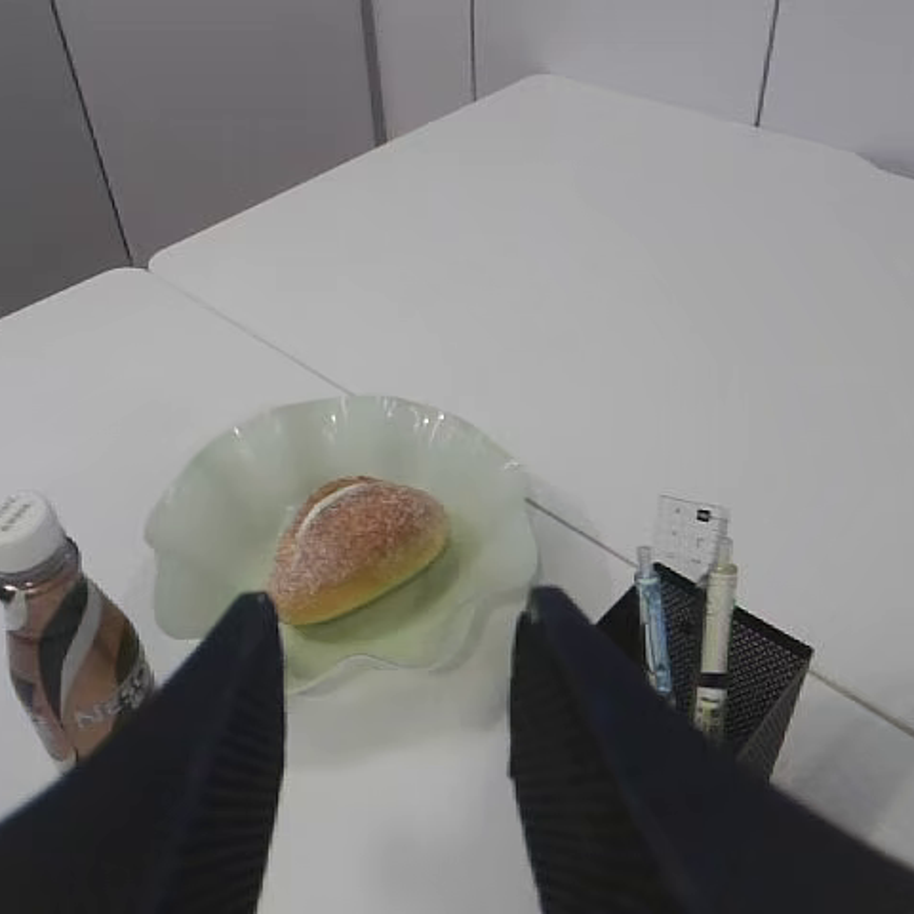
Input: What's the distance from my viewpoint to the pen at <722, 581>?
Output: 0.369 metres
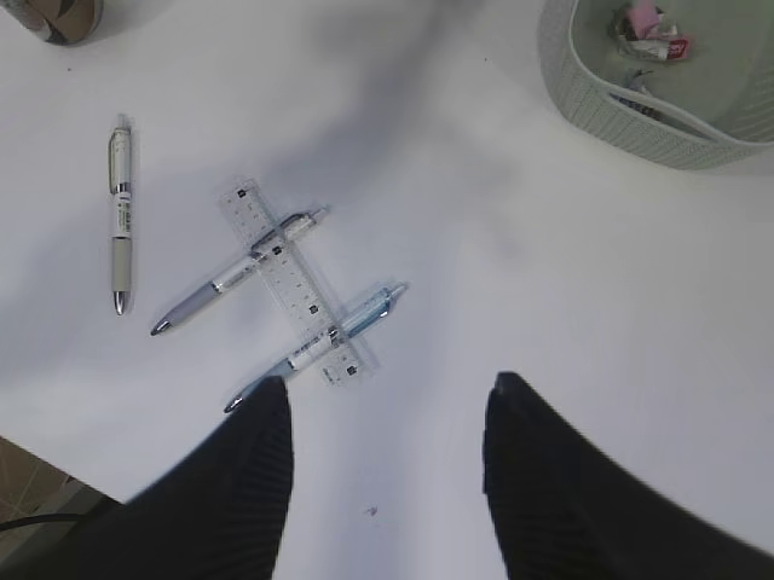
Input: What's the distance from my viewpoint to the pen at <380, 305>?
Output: 0.414 metres
